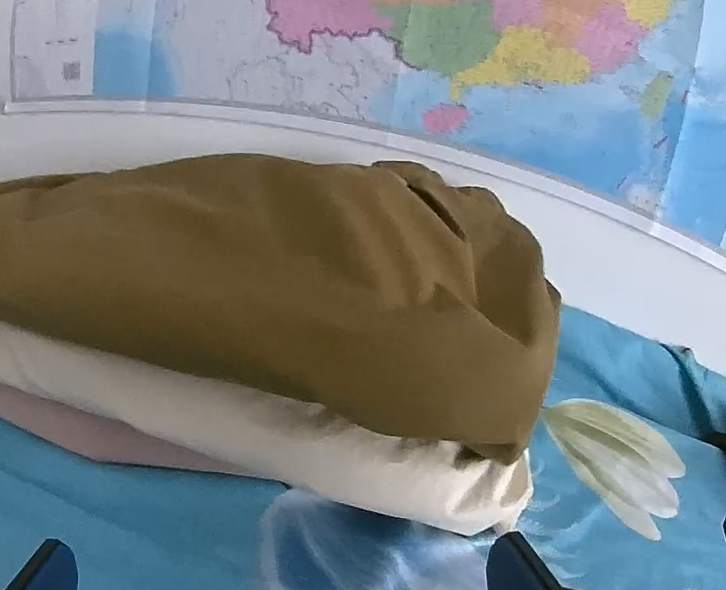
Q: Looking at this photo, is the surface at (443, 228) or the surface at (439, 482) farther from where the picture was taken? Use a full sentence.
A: Of the surface at (443, 228) and the surface at (439, 482), the more distant from the viewpoint is the surface at (443, 228).
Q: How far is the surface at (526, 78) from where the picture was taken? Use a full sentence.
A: Measured from the camera, the surface at (526, 78) is 0.384 metres away.
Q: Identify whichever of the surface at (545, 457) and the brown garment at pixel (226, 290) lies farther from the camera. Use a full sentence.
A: Ranking the surface at (545, 457) and the brown garment at pixel (226, 290) by depth, the farther comes out as the surface at (545, 457).
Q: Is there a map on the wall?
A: Yes, a colorful map.
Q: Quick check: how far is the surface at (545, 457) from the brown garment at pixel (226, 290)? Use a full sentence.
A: Measured in 3D, the distance from the surface at (545, 457) to the brown garment at pixel (226, 290) is 0.239 metres.
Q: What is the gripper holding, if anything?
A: Nothing.
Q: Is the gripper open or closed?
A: The gripper is open.
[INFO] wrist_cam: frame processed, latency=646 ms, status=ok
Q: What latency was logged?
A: The logged latency was 646 ms.
